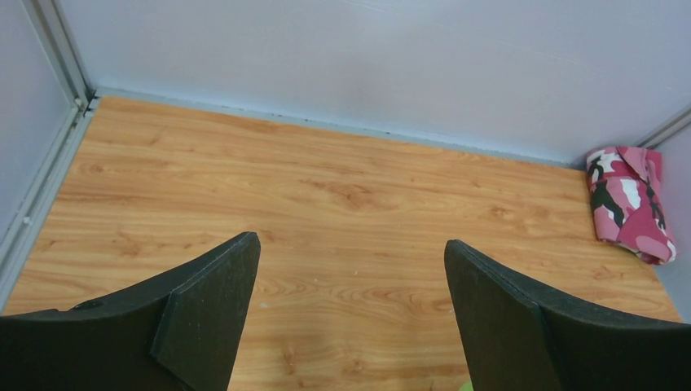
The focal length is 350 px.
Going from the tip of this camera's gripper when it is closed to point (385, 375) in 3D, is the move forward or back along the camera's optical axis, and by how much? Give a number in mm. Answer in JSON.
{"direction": "forward", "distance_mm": 321}

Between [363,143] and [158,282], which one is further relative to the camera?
[363,143]

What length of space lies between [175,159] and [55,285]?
230 mm

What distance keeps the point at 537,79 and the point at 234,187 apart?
0.592 metres

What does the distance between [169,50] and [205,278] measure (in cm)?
59.1

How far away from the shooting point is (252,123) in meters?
0.643

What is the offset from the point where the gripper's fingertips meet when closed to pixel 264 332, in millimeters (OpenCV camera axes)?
(-113, 156, 307)

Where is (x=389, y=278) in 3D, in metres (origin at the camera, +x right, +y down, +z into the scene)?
(0.060, 0.125, 0.552)

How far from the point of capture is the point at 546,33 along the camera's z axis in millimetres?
590

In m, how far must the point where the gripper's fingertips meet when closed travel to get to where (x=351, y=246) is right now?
0.418

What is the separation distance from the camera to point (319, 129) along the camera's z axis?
2.243ft

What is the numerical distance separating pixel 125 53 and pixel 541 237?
0.819 m

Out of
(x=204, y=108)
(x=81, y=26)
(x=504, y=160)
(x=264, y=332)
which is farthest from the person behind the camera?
(x=504, y=160)

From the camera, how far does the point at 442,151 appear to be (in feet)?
2.478

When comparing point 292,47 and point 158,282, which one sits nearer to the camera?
point 158,282

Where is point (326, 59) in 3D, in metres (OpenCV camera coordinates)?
(-0.043, -0.239, 0.598)

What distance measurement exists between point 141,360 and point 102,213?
19.99 inches

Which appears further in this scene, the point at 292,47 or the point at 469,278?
the point at 292,47

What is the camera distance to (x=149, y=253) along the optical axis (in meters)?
0.468

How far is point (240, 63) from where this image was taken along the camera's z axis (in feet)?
1.940

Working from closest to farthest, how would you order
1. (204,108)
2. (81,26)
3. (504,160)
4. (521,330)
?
(521,330) → (81,26) → (204,108) → (504,160)

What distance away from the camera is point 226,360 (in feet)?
0.379

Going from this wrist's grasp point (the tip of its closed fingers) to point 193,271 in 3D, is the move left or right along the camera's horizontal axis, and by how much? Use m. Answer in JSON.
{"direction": "left", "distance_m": 0.044}

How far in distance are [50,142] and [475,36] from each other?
707mm

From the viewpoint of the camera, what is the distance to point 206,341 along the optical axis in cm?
9.9

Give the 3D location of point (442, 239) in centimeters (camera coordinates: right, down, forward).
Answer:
(16.0, 7.1, 62.6)

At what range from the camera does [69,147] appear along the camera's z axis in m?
0.531
